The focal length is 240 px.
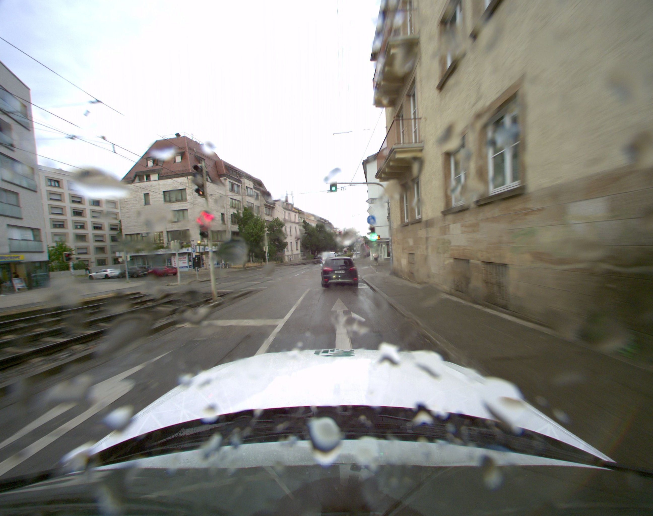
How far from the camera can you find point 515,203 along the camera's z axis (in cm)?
464

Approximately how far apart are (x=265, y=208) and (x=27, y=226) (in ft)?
132

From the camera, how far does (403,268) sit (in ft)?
41.2

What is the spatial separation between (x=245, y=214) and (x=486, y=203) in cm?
4364

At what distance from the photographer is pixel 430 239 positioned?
892cm

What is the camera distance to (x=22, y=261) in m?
20.9

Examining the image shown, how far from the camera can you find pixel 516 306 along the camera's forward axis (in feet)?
15.6

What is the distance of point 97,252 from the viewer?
56.9 m

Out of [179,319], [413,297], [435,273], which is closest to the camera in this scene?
[179,319]

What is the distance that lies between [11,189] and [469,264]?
33.9 meters

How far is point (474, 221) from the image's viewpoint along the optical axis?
6.03 meters

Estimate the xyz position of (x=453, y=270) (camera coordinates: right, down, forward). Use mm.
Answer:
(3664, 429, 7341)

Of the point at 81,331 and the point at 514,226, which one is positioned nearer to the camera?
the point at 514,226

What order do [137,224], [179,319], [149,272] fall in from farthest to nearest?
[137,224] → [149,272] → [179,319]

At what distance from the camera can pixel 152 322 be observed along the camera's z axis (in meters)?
6.22

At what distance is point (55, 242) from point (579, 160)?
68.6 m

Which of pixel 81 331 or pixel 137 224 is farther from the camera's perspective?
pixel 137 224

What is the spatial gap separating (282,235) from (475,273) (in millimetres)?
51671

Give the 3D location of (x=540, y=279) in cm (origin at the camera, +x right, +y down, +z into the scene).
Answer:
(359, 39, 420)

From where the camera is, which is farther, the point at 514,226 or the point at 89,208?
the point at 89,208

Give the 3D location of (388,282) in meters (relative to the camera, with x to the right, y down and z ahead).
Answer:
(2.68, 1.19, 11.43)

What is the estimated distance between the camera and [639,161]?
2.73 meters

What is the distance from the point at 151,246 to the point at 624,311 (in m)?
49.5
